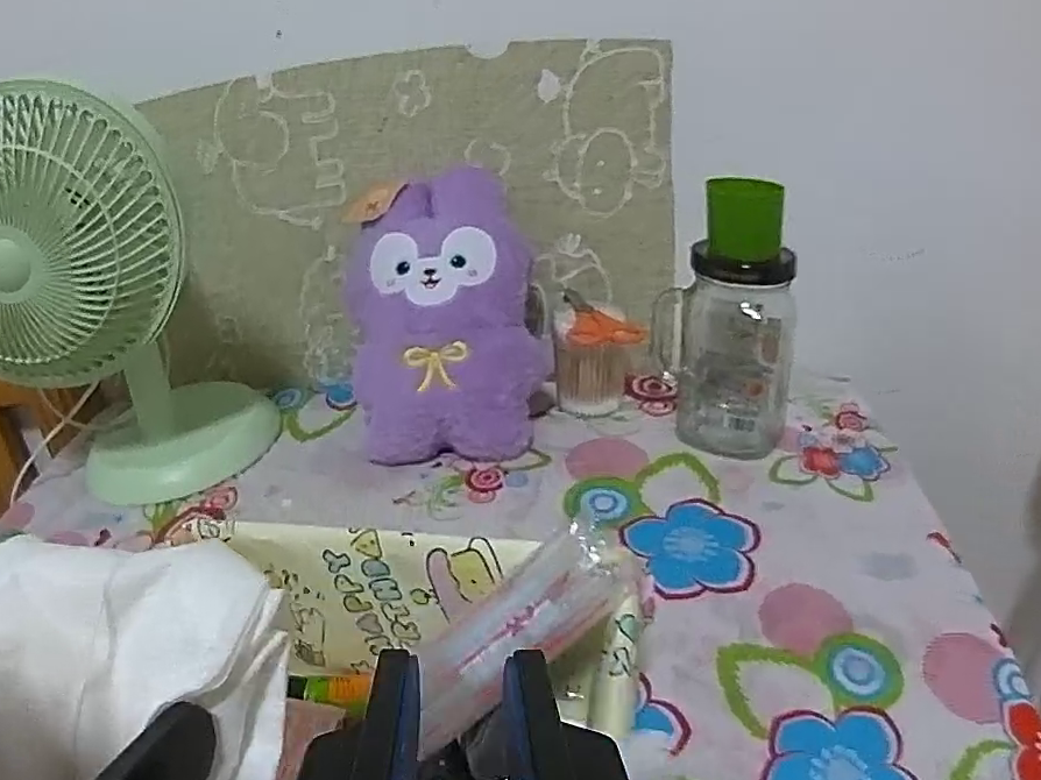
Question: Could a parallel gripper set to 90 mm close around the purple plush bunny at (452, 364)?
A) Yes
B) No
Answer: B)

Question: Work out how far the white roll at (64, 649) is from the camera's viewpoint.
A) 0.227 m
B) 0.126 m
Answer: B)

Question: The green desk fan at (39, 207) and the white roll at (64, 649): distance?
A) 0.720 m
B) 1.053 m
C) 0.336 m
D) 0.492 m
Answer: C)

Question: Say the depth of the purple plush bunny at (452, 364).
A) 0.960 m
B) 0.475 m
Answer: B)

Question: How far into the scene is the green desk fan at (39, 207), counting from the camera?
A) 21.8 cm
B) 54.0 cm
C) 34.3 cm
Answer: C)

